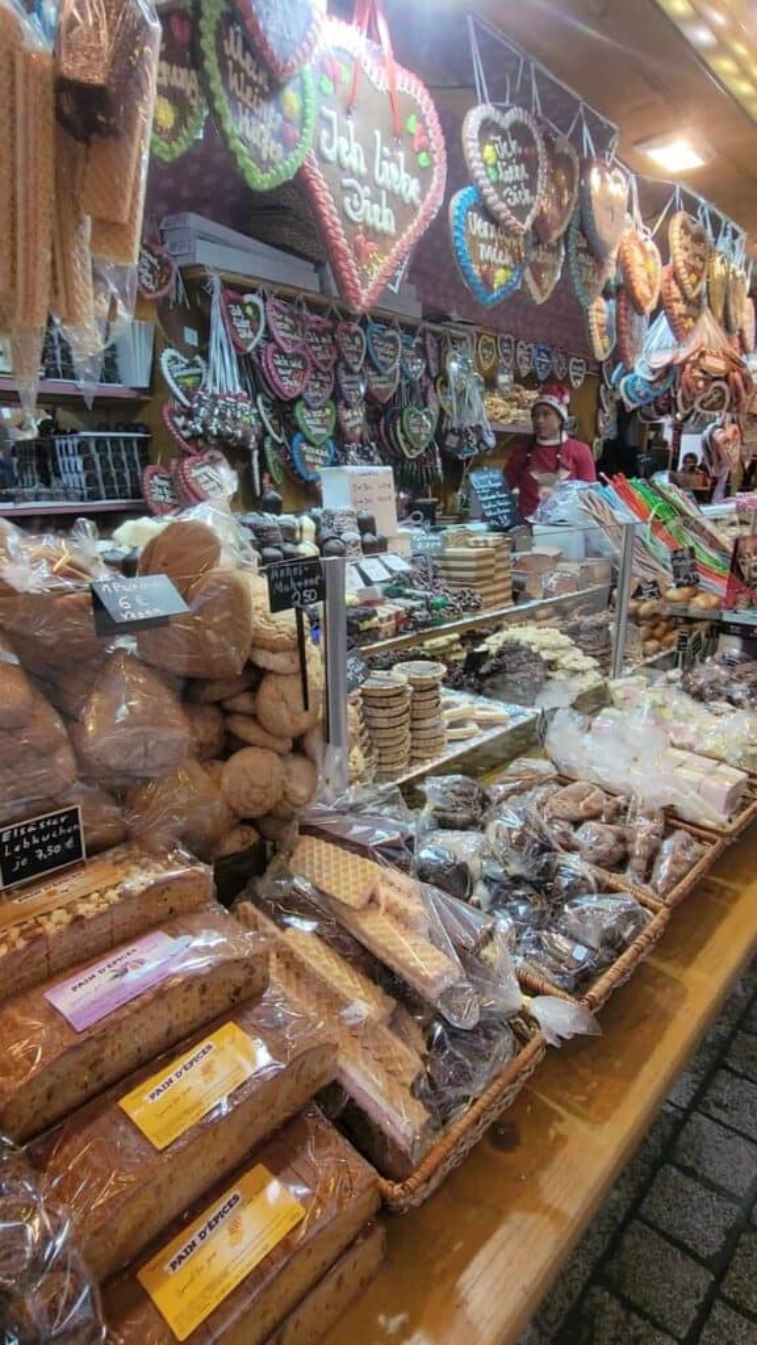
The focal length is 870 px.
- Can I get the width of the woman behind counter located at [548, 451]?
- 14.0 inches.
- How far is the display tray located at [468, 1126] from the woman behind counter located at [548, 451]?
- 138.2 inches.
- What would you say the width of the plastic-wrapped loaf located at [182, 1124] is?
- 4.1 inches.
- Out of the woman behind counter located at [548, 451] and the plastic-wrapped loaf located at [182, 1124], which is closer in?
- The plastic-wrapped loaf.
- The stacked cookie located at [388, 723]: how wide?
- 2.6 inches.
